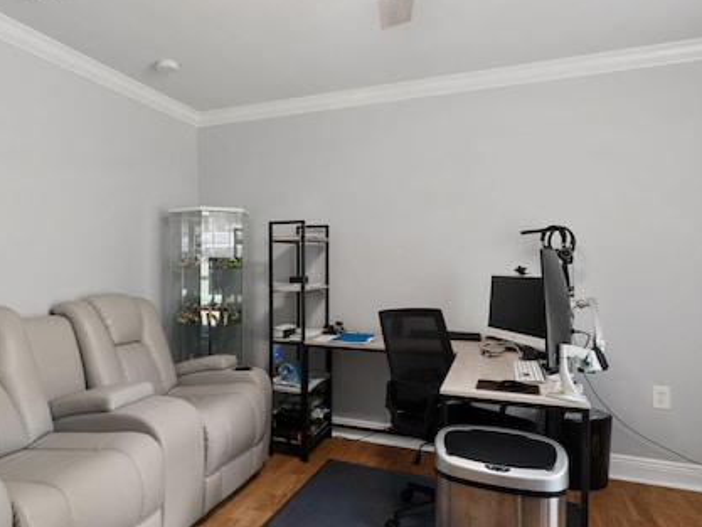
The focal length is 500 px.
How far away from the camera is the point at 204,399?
2.73m

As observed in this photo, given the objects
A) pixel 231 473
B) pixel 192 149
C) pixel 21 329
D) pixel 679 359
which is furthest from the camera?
pixel 192 149

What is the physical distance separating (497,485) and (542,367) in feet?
3.55

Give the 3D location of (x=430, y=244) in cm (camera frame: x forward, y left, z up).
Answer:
(364, -54, 13)

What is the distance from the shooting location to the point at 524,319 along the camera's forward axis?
295cm

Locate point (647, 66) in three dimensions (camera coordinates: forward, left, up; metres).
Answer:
(3.27, -1.76, 1.19)

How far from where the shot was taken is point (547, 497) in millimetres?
1746

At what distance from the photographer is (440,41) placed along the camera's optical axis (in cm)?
298

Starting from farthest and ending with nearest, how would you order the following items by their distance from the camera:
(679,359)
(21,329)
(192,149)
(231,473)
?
1. (192,149)
2. (679,359)
3. (231,473)
4. (21,329)

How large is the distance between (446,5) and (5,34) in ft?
7.53

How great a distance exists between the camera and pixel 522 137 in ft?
11.4

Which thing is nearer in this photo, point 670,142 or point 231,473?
point 231,473

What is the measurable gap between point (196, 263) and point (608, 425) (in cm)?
285

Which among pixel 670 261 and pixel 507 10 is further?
pixel 670 261

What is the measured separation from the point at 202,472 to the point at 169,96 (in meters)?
2.74

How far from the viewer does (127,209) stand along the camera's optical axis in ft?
11.0

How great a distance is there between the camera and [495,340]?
10.9 feet

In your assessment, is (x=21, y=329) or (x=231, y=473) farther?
(x=231, y=473)

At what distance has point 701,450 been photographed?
320 centimetres

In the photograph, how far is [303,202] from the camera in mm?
3925

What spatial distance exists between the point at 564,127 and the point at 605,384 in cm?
165

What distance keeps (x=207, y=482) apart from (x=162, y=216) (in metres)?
2.09

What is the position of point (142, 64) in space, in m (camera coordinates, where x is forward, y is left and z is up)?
(3.07, 1.35, 1.28)
